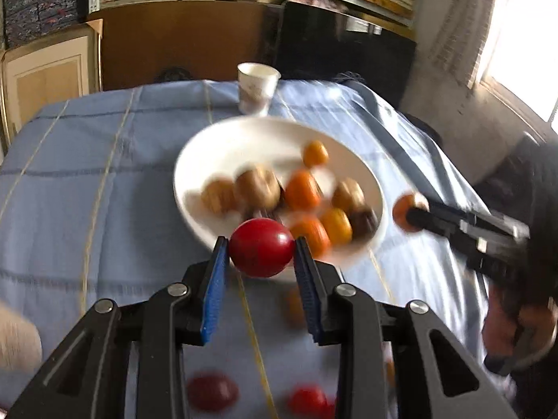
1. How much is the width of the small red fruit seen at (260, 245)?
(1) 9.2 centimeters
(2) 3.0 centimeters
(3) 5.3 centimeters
2
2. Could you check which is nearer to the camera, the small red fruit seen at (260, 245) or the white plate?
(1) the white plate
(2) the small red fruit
2
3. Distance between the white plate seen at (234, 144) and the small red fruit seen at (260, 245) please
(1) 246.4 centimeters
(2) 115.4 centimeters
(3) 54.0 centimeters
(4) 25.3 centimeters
4
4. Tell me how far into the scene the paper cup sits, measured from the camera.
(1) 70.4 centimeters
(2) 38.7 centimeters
2
